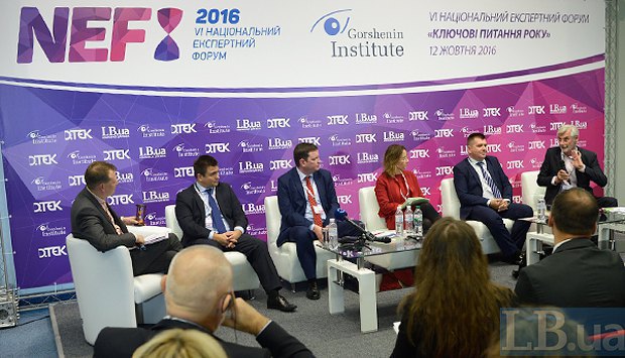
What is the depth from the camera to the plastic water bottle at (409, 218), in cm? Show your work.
Edges: (407, 206), (408, 235)
True size across the view: about 24.4 cm
Size in pixels = sqrt((408 - 407)^2 + (235 - 206)^2) = 29 px
Focal length: about 600 px
Distance = focal length * true size / size in pixels = 600 * 24.4 / 29 = 504.8 cm
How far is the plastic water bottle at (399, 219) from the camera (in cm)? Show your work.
Edges: (399, 205), (399, 236)
True size across the view: about 25.8 cm
Size in pixels = 236 - 205 = 31 px
Distance = focal length * true size / size in pixels = 600 * 25.8 / 31 = 499.4 cm
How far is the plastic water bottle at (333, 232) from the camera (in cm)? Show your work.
Edges: (331, 218), (334, 250)
True size across the view: about 25.1 cm
Size in pixels = sqrt((334 - 331)^2 + (250 - 218)^2) = 32 px
Distance = focal length * true size / size in pixels = 600 * 25.1 / 32 = 470.6 cm
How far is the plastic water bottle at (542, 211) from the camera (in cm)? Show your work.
Edges: (541, 197), (542, 222)
True size across the view: about 22.3 cm
Size in pixels = sqrt((542 - 541)^2 + (222 - 197)^2) = 25 px
Distance = focal length * true size / size in pixels = 600 * 22.3 / 25 = 535.2 cm
